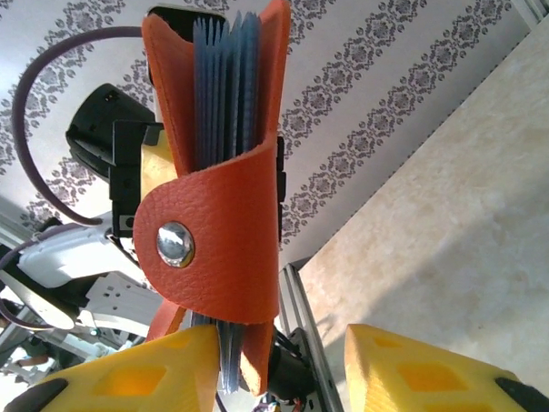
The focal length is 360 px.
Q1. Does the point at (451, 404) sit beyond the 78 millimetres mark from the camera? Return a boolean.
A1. False

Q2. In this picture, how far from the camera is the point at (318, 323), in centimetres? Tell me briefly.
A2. The point at (318, 323) sits 60.1 centimetres from the camera.

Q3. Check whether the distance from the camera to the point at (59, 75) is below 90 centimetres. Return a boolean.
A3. True

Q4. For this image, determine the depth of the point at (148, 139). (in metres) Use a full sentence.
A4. The point at (148, 139) appears at a camera distance of 0.161 metres.

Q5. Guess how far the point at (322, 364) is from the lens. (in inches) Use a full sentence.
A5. In this image, the depth of the point at (322, 364) is roughly 20.8 inches.

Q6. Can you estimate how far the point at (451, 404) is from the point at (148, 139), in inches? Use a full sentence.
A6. A straight line from the point at (148, 139) to the point at (451, 404) would be 5.8 inches long.

